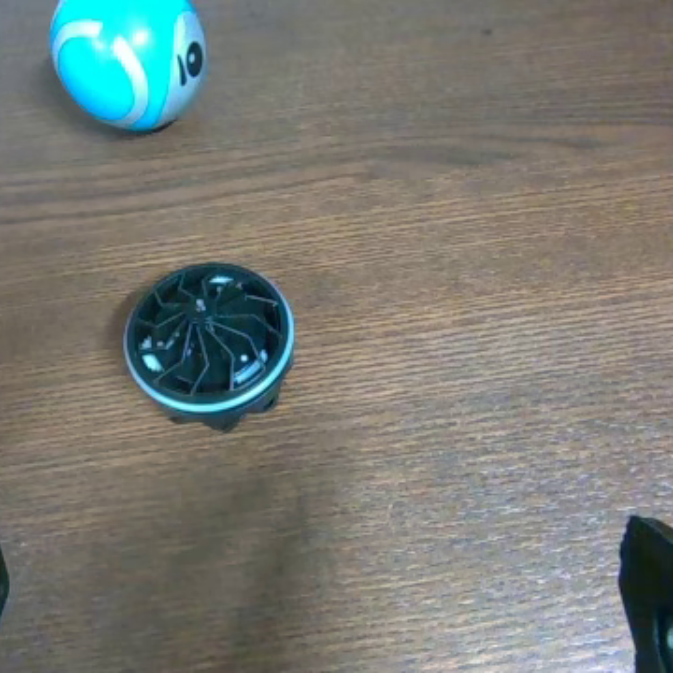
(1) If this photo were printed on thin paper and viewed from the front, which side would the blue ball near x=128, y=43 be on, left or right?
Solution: left
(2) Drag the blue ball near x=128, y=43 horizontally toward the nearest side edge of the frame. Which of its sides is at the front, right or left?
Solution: left
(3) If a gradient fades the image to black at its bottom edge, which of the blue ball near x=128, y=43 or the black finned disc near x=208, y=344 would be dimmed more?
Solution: the black finned disc
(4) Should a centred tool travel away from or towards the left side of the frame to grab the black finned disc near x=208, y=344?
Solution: towards
